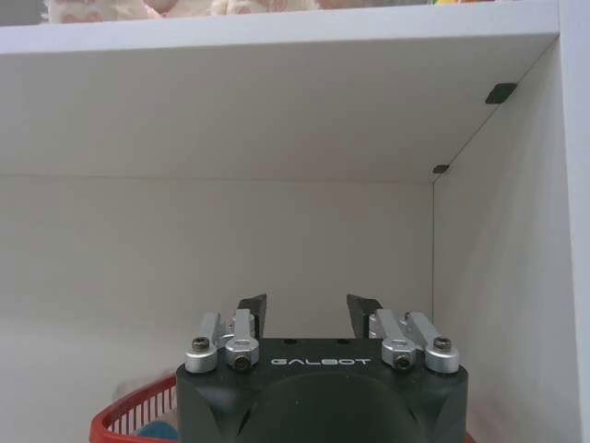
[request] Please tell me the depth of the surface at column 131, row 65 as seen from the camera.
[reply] Roughly 204 mm.
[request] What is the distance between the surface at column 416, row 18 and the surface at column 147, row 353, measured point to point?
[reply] Roughly 405 mm.
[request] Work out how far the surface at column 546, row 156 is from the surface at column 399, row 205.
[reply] Roughly 227 mm.
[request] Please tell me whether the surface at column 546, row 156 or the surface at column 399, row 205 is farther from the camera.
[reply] The surface at column 399, row 205.
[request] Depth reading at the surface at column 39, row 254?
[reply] Roughly 443 mm.
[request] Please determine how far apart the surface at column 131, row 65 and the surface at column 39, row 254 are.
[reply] Roughly 349 mm.
